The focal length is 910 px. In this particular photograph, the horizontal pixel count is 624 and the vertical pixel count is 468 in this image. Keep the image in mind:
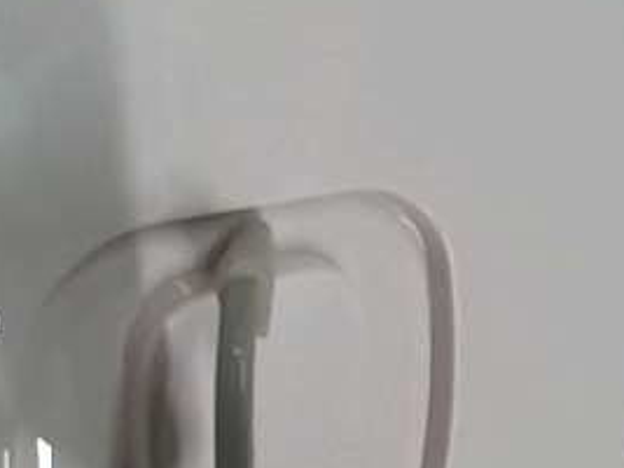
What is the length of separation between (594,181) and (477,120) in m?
0.039

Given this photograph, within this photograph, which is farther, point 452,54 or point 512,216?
point 512,216

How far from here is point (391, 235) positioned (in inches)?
7.88

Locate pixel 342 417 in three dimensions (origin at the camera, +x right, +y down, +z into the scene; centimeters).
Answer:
(0.7, 4.3, 21.0)

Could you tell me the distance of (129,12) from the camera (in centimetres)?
15.3

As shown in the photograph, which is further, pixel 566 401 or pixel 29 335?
pixel 566 401

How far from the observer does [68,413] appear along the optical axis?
16.8 cm

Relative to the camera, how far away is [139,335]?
0.171 metres

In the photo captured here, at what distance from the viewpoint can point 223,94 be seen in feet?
0.547

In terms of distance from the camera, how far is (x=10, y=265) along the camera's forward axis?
155 mm

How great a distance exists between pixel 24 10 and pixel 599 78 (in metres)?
0.128

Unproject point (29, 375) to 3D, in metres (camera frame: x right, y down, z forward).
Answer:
(-0.051, 0.026, 0.162)

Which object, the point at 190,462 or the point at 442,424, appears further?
the point at 442,424

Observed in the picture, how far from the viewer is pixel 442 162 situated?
19.8cm

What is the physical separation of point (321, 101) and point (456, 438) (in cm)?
9.8

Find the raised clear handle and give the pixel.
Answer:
(237, 387)

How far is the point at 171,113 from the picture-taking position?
162 mm
